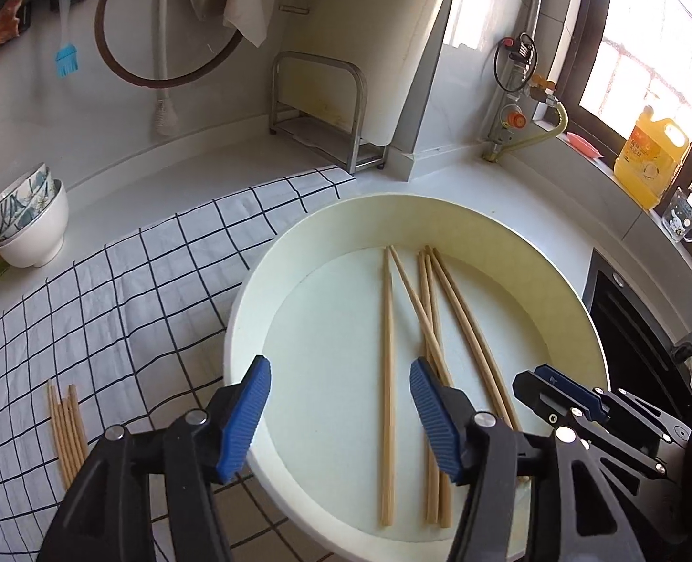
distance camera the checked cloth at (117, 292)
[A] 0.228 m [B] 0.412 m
[A]
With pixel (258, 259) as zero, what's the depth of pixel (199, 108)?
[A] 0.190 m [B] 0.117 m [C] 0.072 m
[A]
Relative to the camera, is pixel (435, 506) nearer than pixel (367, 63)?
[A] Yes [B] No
[A]
